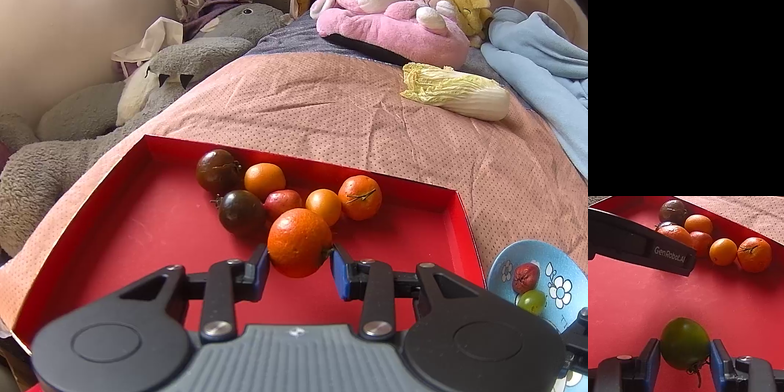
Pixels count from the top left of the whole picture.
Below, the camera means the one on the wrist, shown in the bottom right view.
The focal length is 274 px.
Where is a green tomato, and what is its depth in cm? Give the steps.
Pixel: (685, 343)
Endpoints: (678, 370), (692, 320)
Apparent size = √((692 − 678)² + (370 − 320)²) = 52 px
Real size ≈ 2.7 cm
Depth = focal length × real size ÷ apparent size = 274 × 2.7 ÷ 52 = 14.2 cm
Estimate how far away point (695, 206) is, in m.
0.36
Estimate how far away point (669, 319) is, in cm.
26.4
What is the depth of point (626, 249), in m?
0.13
